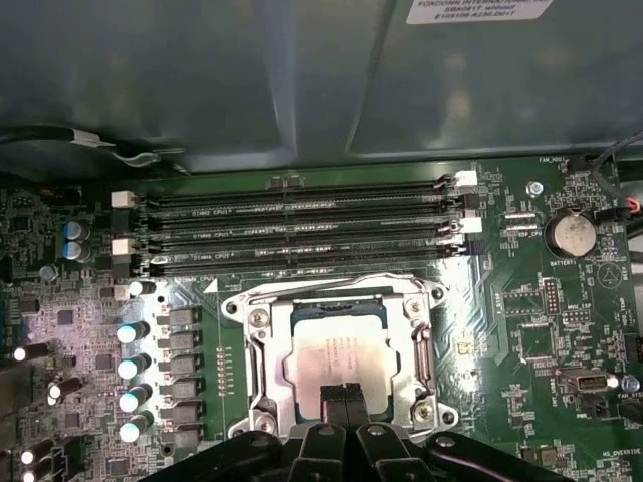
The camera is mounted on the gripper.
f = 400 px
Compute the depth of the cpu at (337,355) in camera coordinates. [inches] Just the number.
6.8
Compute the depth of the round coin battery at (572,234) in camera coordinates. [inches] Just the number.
7.2
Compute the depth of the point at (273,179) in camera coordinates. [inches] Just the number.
7.3
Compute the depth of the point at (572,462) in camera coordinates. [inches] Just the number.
7.1
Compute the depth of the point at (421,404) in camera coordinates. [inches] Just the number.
6.9
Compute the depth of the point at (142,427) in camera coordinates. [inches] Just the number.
6.7
